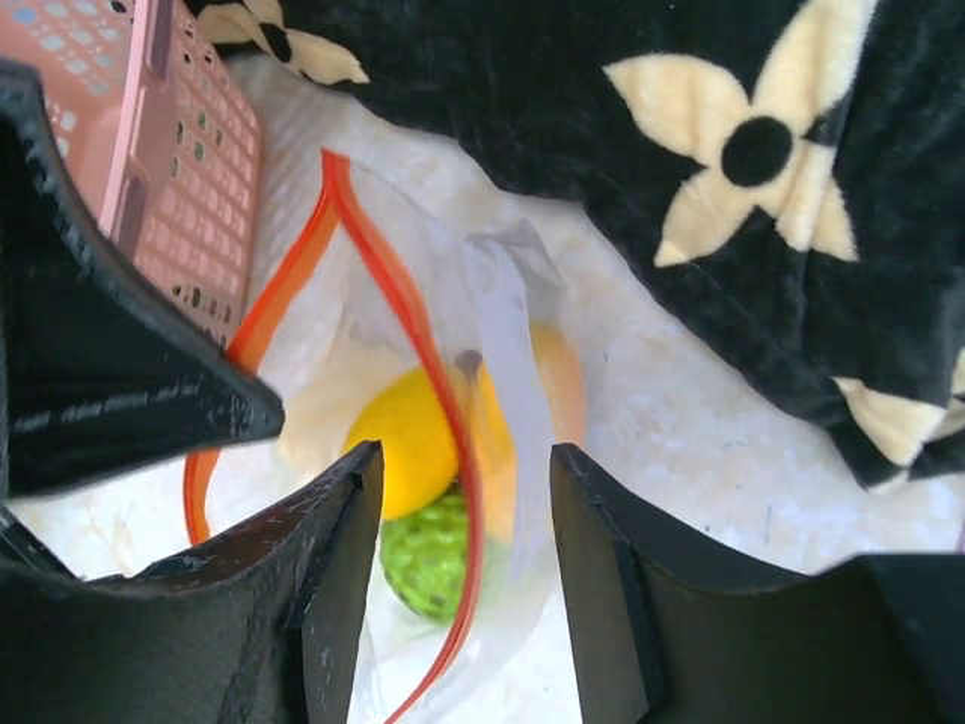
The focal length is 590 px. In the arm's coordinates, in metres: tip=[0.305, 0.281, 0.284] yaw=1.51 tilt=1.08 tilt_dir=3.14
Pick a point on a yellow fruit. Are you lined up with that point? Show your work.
Yellow fruit: at (403, 418)
Going straight down, the gripper lands at: (510, 476)
Offset right in the picture ≈ -0.050 m
Offset up in the picture ≈ 0.025 m
Picture right, in the arm's axes = (cos(yaw), sin(yaw)) = (cos(1.51), sin(1.51)) = (0.061, 0.998)
Picture up, in the arm's axes = (-sin(yaw), cos(yaw)) = (-0.998, 0.061)
Move = offset right × picture right + offset up × picture up = -0.050 × (0.061, 0.998) + 0.025 × (-0.998, 0.061) = (-0.028, -0.048) m
New position = tip + move = (0.305, 0.281) + (-0.028, -0.048) = (0.277, 0.233) m
Distance to move = √((-0.028)² + (-0.048)²) = 0.056 m
Lined up (within 0.02 m)? 0.056 ≥ 0.02, so no
